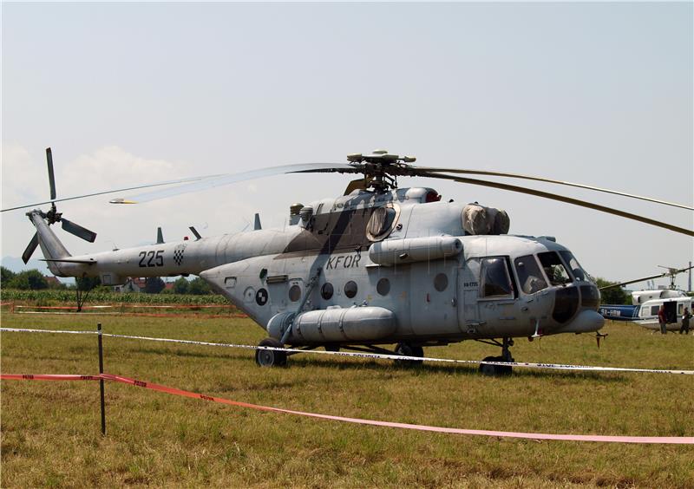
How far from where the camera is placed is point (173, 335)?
2527 centimetres

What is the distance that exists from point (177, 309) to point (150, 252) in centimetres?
2902

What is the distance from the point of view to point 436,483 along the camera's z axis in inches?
275

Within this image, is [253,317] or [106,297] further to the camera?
[106,297]

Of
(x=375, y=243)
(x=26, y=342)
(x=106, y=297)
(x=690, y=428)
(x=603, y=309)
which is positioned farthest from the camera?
(x=106, y=297)

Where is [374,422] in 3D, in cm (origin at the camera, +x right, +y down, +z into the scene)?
(28, 185, 789)

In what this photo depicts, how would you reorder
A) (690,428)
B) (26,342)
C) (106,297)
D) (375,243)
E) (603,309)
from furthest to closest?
(106,297) > (603,309) > (26,342) > (375,243) > (690,428)

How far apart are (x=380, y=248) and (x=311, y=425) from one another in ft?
20.9

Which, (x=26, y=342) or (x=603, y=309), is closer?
(x=26, y=342)

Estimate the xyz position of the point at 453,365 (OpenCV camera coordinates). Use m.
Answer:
(2.31, 2.63, 16.53)

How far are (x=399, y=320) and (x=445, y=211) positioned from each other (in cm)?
236

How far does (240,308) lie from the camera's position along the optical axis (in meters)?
17.7

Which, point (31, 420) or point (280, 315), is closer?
point (31, 420)

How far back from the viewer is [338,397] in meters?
11.6

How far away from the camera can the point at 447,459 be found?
7.71m

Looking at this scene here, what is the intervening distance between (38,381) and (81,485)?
635 cm

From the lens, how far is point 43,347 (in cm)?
1919

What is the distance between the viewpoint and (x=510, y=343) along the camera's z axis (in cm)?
1496

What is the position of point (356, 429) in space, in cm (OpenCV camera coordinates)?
(12, 221, 907)

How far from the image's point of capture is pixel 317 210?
17.0m

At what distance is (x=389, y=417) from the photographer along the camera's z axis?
9.95 metres

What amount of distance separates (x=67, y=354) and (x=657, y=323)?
27.3 m

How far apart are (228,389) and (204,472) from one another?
527cm
